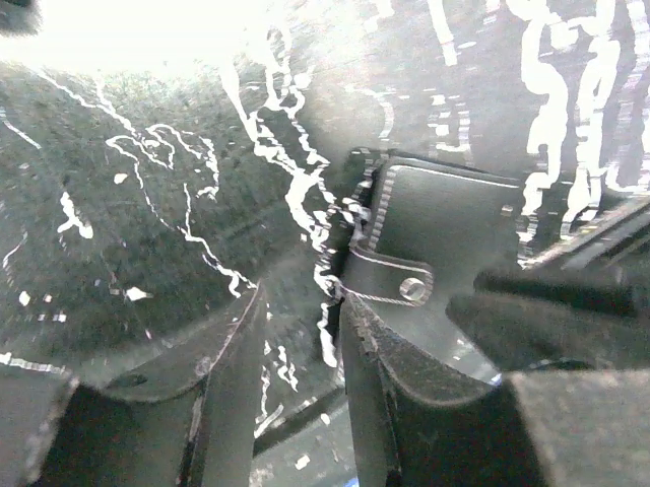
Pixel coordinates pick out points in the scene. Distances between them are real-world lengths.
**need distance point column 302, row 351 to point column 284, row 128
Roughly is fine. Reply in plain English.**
The vector from point column 302, row 351 to point column 284, row 128 has a length of 4 inches.

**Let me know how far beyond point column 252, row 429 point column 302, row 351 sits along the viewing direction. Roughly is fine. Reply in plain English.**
The distance from the camera to point column 302, row 351 exceeds that to point column 252, row 429 by 3 inches.

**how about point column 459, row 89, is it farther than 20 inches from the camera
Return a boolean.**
false

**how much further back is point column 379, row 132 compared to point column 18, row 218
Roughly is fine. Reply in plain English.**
Compared with point column 18, row 218, point column 379, row 132 is farther from the lens by 2 inches.

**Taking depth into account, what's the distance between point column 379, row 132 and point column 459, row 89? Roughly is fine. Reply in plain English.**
The segment joining point column 379, row 132 and point column 459, row 89 has a length of 2 inches.

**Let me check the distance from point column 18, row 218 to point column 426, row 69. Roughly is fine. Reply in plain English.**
The segment joining point column 18, row 218 and point column 426, row 69 has a length of 6 inches.

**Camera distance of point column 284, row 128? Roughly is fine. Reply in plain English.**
From the viewpoint of this photo, point column 284, row 128 is 6 inches away.

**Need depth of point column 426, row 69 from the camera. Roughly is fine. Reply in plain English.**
The estimated depth of point column 426, row 69 from the camera is 7 inches.

